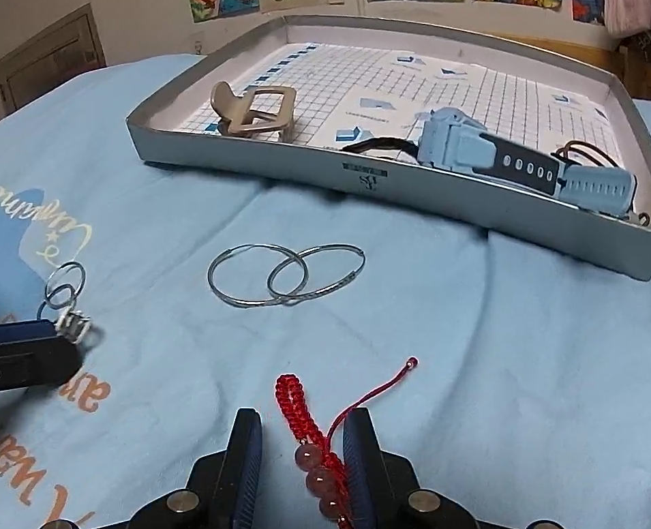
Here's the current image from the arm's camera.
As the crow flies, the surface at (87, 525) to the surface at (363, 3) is 1210 mm.
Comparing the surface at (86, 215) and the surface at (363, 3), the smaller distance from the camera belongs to the surface at (86, 215).
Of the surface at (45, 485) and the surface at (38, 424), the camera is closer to the surface at (45, 485).
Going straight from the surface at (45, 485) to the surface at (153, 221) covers 171 mm.
